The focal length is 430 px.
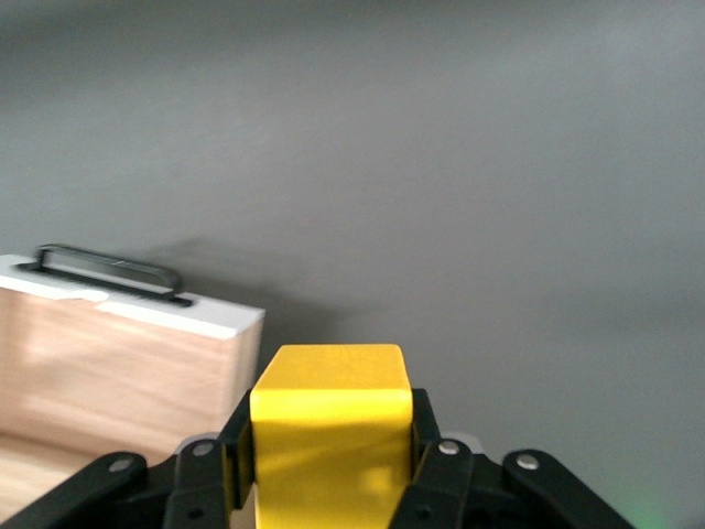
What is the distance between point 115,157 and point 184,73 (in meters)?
0.148

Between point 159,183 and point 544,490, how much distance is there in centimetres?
58.2

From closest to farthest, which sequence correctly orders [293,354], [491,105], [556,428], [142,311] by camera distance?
[293,354] → [142,311] → [491,105] → [556,428]

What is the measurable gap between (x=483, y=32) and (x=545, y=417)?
491mm

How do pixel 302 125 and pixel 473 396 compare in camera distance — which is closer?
pixel 302 125

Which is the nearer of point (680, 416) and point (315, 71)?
point (315, 71)

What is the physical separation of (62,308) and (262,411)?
18.97 inches

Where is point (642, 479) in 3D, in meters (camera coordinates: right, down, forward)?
(0.393, 0.292, 0.578)

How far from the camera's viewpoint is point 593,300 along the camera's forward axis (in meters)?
0.529

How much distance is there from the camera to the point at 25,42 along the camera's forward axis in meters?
0.543

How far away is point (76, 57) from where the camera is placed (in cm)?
53.9

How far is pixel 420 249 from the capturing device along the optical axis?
542 mm

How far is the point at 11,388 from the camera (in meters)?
0.520

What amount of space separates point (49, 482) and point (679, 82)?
2.838ft

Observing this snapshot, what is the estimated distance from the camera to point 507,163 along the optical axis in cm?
50.4

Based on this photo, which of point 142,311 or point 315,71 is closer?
point 142,311

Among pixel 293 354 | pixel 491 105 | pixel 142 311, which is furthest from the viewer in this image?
pixel 491 105

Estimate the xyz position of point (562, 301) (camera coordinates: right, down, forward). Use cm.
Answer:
(26.1, 4.4, 53.4)

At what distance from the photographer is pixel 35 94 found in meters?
0.558

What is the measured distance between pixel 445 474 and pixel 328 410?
0.139 ft

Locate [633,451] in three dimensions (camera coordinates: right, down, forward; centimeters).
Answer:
(37.6, 25.0, 57.0)

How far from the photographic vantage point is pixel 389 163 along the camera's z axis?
1.711 feet

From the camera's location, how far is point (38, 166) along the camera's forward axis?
0.581 m
